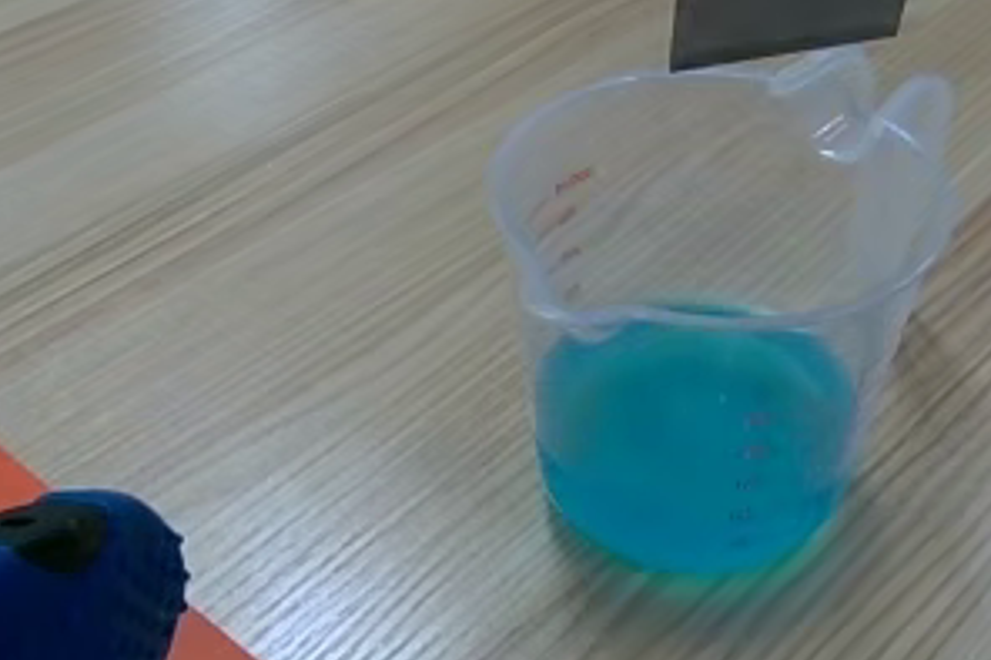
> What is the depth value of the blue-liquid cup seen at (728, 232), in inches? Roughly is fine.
13
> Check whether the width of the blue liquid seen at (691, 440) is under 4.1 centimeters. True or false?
false
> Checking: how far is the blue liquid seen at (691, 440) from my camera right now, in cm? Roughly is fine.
28
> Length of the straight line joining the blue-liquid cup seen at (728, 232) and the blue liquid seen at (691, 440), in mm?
71
